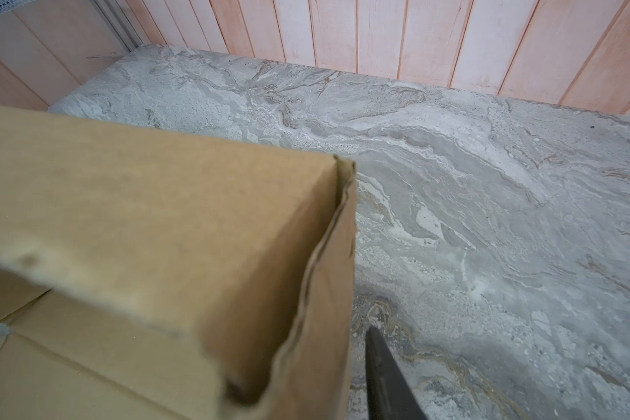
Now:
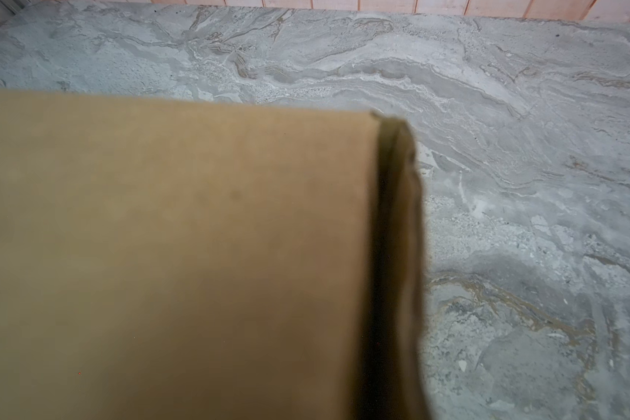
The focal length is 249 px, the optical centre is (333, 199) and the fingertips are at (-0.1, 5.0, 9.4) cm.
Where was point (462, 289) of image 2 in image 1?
[446, 370]
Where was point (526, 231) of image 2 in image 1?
[525, 324]
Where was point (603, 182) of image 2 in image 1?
[620, 290]
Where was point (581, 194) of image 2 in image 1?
[593, 298]
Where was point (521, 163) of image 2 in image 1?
[531, 252]
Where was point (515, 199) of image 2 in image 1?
[518, 288]
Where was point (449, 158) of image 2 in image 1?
[456, 232]
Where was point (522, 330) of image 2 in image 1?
out of view
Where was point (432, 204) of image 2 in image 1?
[432, 275]
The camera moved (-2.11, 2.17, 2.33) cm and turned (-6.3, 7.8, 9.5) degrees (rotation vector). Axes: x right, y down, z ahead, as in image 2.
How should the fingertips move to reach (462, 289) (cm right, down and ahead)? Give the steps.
Match in image 1: (446, 370)
Lens distortion: small
With the camera's turn undone = (446, 370) rotated by (6.3, -7.8, -9.5) degrees = (423, 309)
Shift in x = 423 − 462 = -39 px
Pixels from centre = 423 − 333 = 90 px
Depth = (focal length × move right − pixels from centre × move ahead) ÷ shift = (249 × (-2.11) − 90 × 2.33) ÷ (-39) = (-525.39 − 209.7) ÷ (-39) = -735.09 ÷ (-39) = 18.8 cm
Right of the camera ≈ 9.8 cm
Down from the camera ≈ 6.4 cm
Offset = (right, down, depth) − fingertips = (9.8, 6.4, 18.8) − (-0.1, 5.0, 9.4) = (9.9, 1.4, 9.4) cm
Between the fingers? no
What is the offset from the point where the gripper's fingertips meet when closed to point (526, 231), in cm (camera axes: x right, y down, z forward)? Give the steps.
Match in image 1: (525, 324)
Lens distortion: small
With the camera's turn undone = (525, 324) rotated by (6.3, -7.8, -9.5) degrees = (483, 256)
Shift in x = 483 − 526 = -43 px
Pixels from centre = 483 − 333 = 150 px
Depth = (focal length × move right − pixels from centre × move ahead) ÷ shift = (249 × (-2.11) − 150 × 2.33) ÷ (-43) = (-525.39 − 349.5) ÷ (-43) = -874.89 ÷ (-43) = 20.3 cm
Right of the camera ≈ 15.9 cm
Down from the camera ≈ 2.4 cm
Offset = (right, down, depth) − fingertips = (15.9, 2.4, 20.3) − (-0.1, 5.0, 9.4) = (16.0, -2.6, 10.9) cm
Between the fingers? no
